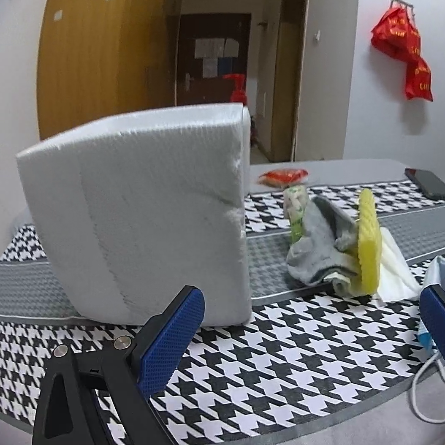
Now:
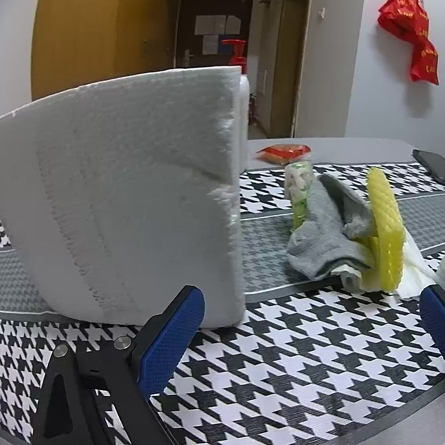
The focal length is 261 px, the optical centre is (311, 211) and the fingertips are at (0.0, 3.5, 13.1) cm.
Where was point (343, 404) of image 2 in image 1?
[334, 386]
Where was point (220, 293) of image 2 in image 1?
[231, 297]
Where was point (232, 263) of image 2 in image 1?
[242, 270]
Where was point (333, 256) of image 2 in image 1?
[324, 265]
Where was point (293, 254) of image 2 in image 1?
[291, 265]
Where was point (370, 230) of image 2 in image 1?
[356, 243]
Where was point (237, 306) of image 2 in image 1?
[245, 308]
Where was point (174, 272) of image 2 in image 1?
[195, 277]
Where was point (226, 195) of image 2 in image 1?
[237, 216]
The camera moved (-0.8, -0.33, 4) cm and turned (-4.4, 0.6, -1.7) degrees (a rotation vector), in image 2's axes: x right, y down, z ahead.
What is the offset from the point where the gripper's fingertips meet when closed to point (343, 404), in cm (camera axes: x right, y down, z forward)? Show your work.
In image 1: (334, 386)
Lens distortion: too large to triangulate
Depth by eye ≈ 12.8 cm
Right of the camera ≈ 2.0 cm
Down from the camera ≈ 12.0 cm
From the fingertips = (right, down, depth) - fingertips = (2.0, 12.0, 12.8) - (0.0, 3.5, 13.1) = (2.0, 8.5, -0.3) cm
Would the fingertips close on that exact spot? no
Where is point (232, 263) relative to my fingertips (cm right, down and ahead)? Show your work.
In image 1: (242, 270)
Lens distortion: too large to triangulate
Depth by eye ≈ 13.6 cm
Right of the camera ≈ -4.3 cm
Down from the camera ≈ 2.9 cm
From the fingertips = (right, down, depth) - fingertips = (-4.3, 2.9, 13.6) - (0.0, 3.5, 13.1) = (-4.3, -0.6, 0.5) cm
Would the fingertips close on that exact spot? maybe
